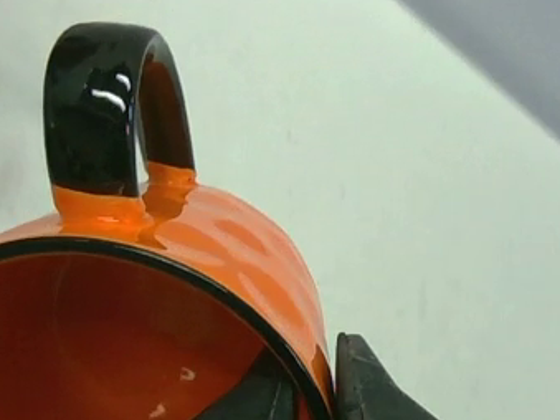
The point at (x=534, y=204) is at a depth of 0.50 meters.
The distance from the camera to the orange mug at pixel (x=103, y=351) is 0.18 meters.
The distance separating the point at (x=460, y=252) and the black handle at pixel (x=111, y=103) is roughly 0.37 meters.
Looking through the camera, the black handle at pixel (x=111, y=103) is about 0.11 meters away.
